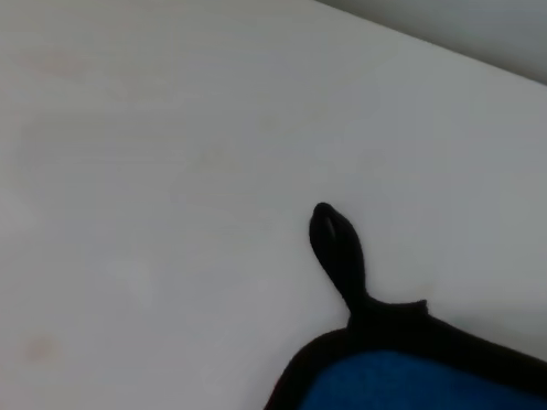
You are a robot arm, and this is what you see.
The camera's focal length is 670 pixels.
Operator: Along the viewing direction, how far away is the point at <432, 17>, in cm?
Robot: 34.9
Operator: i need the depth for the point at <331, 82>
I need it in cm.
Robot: 32.0
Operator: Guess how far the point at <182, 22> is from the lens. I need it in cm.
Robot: 33.5
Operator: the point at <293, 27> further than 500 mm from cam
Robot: no
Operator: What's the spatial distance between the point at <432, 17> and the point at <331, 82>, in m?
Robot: 0.072
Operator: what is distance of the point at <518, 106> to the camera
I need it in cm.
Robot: 30.7
